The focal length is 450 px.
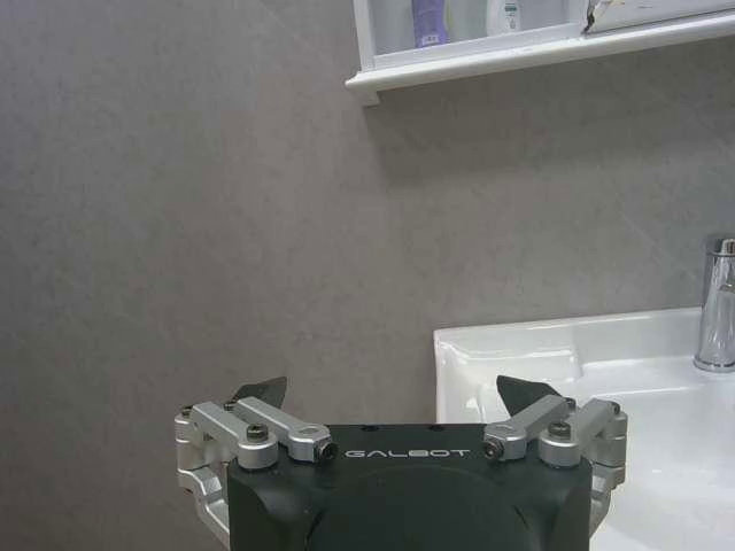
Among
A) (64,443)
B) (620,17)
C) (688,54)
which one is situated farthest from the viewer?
(64,443)

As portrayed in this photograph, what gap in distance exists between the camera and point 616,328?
67.6 cm

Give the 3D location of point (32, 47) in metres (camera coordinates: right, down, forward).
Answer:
(-0.522, -0.362, 0.695)

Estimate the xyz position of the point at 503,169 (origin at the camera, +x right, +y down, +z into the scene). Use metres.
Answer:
(0.199, -0.168, 0.676)

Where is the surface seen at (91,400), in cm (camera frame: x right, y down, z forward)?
(-50.4, 21.5, 81.1)

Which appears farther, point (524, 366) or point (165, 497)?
point (165, 497)

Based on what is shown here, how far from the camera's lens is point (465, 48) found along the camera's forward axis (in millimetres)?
570

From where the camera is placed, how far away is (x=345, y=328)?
75.2cm

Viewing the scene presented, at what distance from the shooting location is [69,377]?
805mm

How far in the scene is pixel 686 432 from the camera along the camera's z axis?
1.940 ft

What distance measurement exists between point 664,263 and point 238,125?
679 millimetres

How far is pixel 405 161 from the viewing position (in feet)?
2.25

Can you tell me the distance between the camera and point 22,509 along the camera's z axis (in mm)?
881

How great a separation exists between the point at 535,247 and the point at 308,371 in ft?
1.39

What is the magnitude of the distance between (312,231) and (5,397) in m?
0.66

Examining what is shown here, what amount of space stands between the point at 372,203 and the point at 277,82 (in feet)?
0.76

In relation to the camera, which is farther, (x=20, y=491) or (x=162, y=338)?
(x=20, y=491)

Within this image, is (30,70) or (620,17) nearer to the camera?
(620,17)

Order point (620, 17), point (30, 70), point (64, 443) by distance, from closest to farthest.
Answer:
point (620, 17)
point (30, 70)
point (64, 443)

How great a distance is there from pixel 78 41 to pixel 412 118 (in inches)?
20.67

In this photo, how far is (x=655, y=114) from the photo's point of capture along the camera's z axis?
63.7 cm

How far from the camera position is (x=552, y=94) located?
0.65m

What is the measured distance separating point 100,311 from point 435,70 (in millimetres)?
664
